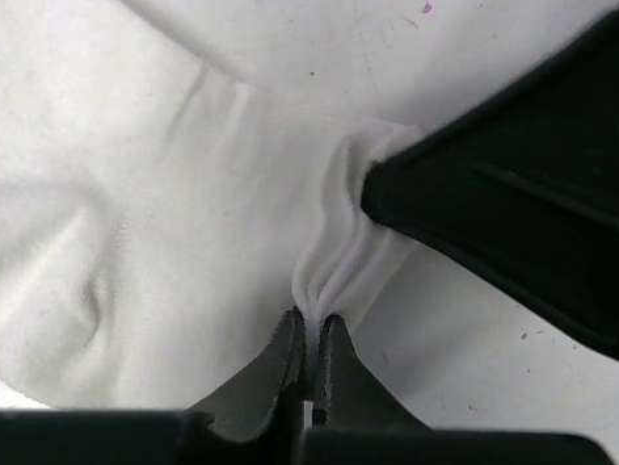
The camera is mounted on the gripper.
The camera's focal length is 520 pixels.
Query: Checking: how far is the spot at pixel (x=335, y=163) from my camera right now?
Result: 15.1 centimetres
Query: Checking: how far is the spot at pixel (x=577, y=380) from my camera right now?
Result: 17.9 centimetres
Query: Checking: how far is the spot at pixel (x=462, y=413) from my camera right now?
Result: 17.2 centimetres
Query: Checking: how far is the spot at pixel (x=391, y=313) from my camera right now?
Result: 16.4 centimetres
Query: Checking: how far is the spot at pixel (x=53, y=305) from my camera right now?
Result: 13.9 centimetres
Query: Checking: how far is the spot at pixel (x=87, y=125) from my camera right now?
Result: 13.9 centimetres
